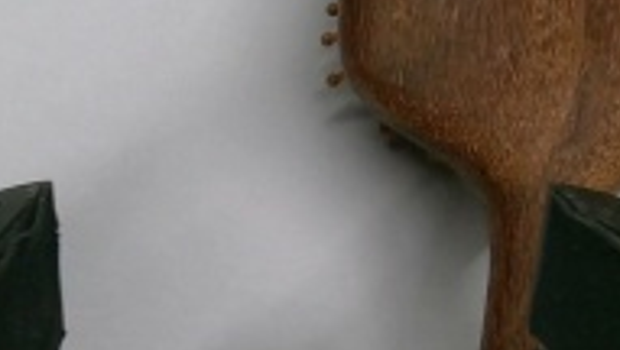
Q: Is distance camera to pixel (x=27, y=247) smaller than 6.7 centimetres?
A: no
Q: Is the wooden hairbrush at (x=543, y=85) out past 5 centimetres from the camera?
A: yes
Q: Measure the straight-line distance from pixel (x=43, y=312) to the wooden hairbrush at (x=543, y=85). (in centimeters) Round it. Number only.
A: 10
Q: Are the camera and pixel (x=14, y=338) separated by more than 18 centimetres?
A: no
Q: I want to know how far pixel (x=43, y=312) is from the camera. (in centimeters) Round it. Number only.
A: 9
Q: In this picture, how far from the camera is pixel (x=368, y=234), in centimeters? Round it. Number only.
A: 16
